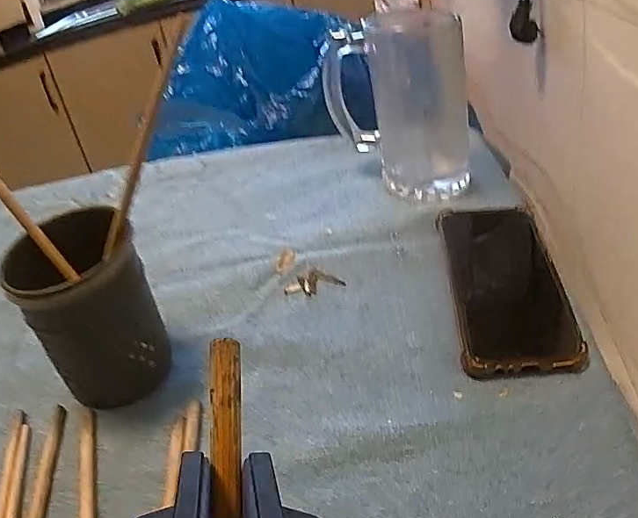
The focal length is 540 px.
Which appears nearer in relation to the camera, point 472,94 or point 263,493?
point 263,493

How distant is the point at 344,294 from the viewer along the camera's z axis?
1.204 ft

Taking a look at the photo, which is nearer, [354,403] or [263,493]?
[263,493]

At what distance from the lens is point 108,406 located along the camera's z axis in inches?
11.85

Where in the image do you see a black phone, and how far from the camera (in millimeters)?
(513, 291), 338 millimeters

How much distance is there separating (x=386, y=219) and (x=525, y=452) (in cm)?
22.9

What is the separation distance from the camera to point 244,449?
0.272 m

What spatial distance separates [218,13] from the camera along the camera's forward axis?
0.751m

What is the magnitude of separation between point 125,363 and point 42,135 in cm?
150.7

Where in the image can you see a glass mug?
(416, 107)

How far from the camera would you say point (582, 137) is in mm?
526

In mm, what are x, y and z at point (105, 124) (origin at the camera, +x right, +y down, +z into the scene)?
(-626, -422, 1505)

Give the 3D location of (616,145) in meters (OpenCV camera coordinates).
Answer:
(0.286, -0.114, 0.450)

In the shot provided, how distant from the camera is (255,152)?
1.852 feet

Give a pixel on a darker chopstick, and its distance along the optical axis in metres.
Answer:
[225, 423], 0.112 metres

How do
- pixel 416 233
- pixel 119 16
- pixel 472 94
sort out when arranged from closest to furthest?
pixel 416 233
pixel 472 94
pixel 119 16

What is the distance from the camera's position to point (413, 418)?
0.279 metres

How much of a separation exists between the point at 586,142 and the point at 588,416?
0.357 metres

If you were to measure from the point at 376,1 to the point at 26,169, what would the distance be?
1.221 m

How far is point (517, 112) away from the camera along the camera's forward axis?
73.4 centimetres
